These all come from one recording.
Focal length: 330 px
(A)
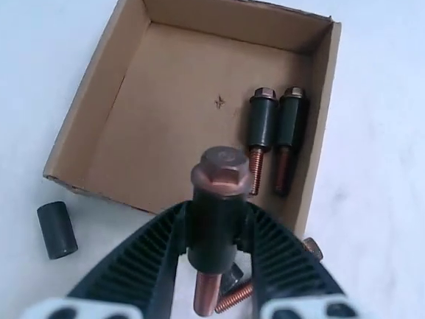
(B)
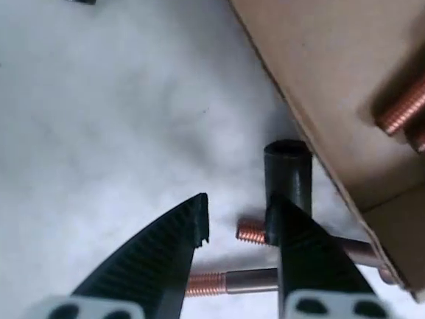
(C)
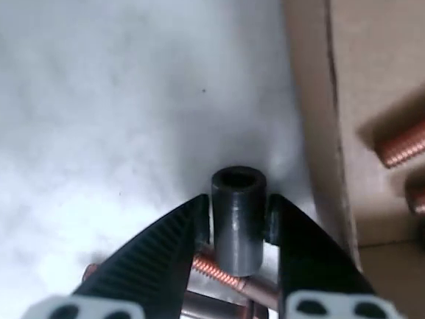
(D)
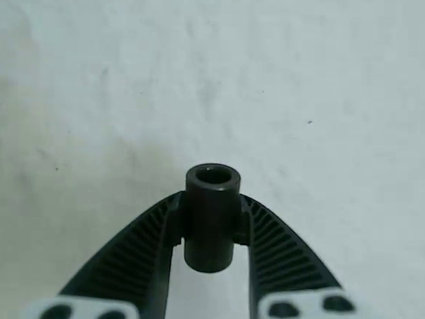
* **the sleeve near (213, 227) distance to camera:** 0.117 m
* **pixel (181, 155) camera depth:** 0.158 m
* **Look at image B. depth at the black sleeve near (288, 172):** 0.120 m
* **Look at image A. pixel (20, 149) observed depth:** 0.258 m
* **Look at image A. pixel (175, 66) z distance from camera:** 0.267 m
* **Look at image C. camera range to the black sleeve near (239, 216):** 0.115 m
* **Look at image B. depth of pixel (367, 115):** 0.127 m
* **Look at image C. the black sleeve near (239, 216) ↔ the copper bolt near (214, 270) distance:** 0.032 m
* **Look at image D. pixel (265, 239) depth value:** 0.102 m
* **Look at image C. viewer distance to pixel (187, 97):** 0.107 m
